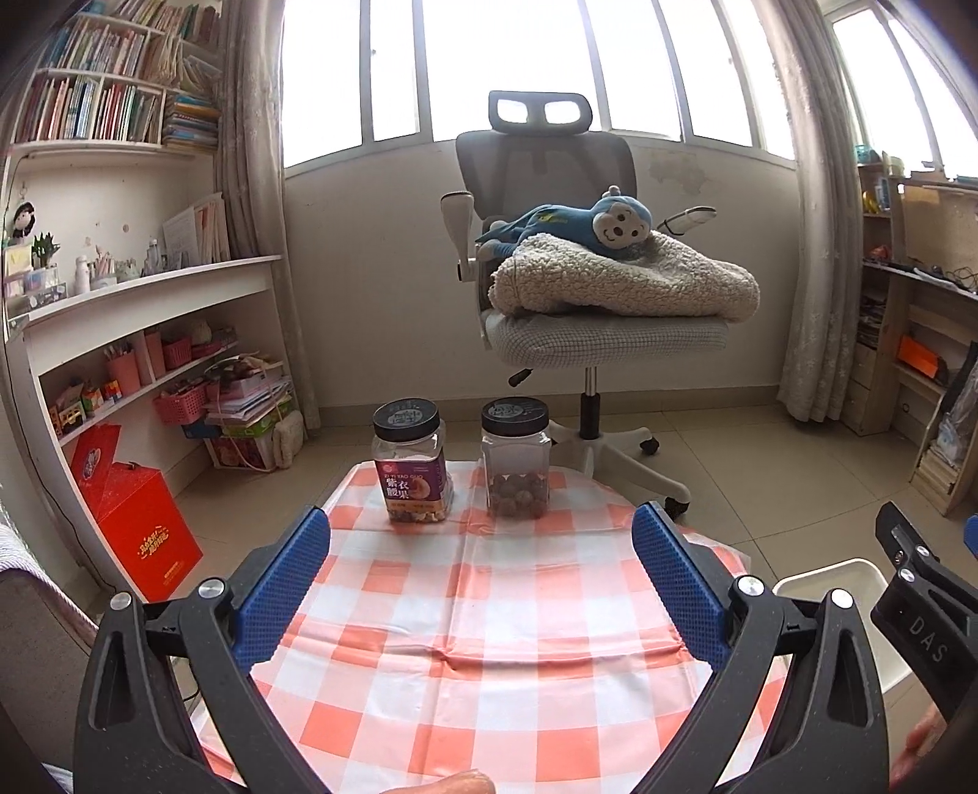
I'd like the real length of the purple label at <413, 469>, please. Give it in cm. Return JSON.
Answer:
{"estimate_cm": 9.7}
Distance between the orange-and-white checked cloth at <489, 611> and the purple label at <413, 469> please
Give it in cm. Return JSON.
Answer:
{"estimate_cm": 21.4}
I'd like the distance from the camera to the grey office chair at <580, 329>. Give it in cm. Return JSON.
Answer:
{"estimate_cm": 57.6}
For the purple label at <413, 469> and the orange-and-white checked cloth at <489, 611>, whose distance to the camera is larger? Return JSON.
Answer:
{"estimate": "purple label"}
